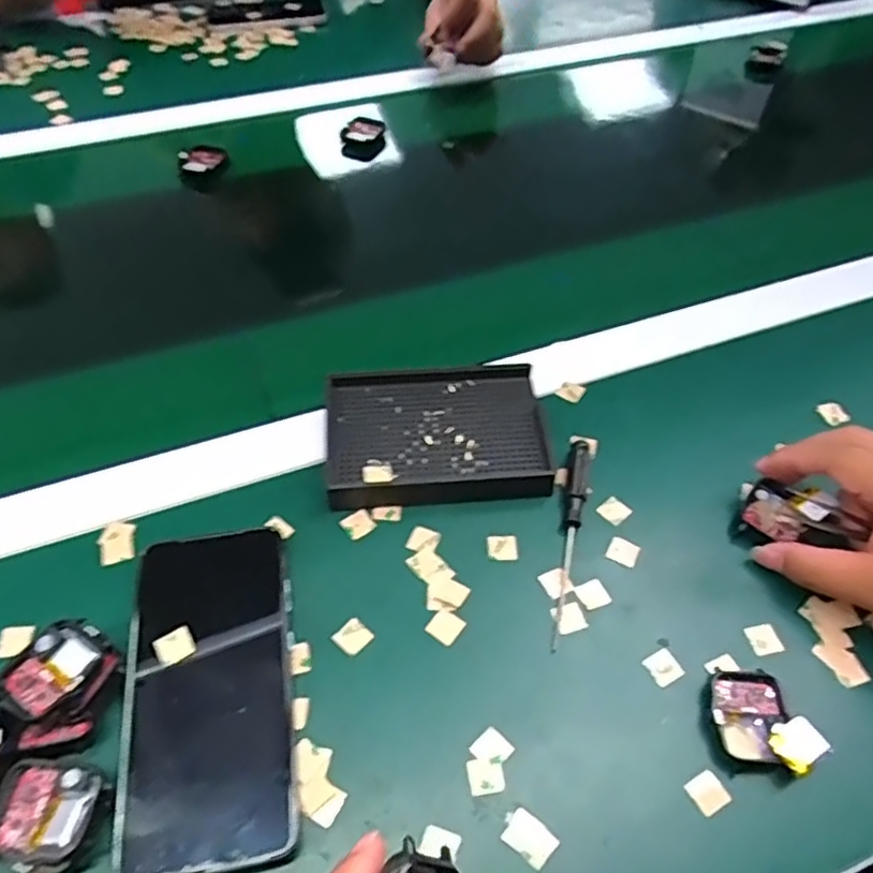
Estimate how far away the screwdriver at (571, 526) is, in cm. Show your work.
Opposite edges: (582, 437), (552, 651)
Physical size across the view ≈ 12.5 cm
Apparent size = √((582 − 552)² + (651 − 437)²) = 216 px
Focal length ≈ 700 px
Distance = focal length × physical size ÷ apparent size = 700 × 12.5 ÷ 216 = 40.5 cm
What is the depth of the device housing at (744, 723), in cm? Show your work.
Opposite edges: (749, 672), (749, 764)
Physical size across the view ≈ 4.6 cm
Apparent size = 764 − 672 = 92 px
Distance = focal length × physical size ÷ apparent size = 700 × 4.6 ÷ 92 = 35.0 cm
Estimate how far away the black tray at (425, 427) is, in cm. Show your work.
Opposite edges: (325, 445), (546, 430)
Physical size across the view ≈ 14.0 cm
Apparent size = √((546 − 325)² + (445 − 430)²) = 222 px
Distance = focal length × physical size ÷ apparent size = 700 × 14.0 ÷ 222 = 44.1 cm
